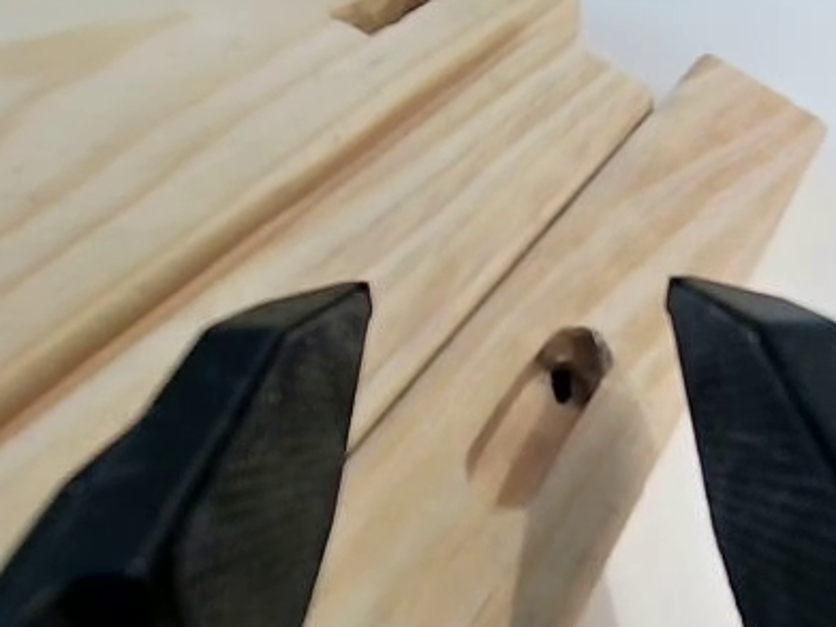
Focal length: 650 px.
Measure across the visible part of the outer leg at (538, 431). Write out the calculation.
True size ≈ 3.9 cm
Endpoints: (421, 372), (645, 485)
Size in the image = √((645 - 421)² + (485 - 372)²) = 251 px
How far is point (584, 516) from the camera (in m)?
0.10
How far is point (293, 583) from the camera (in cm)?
7.3
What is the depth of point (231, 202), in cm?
11.3
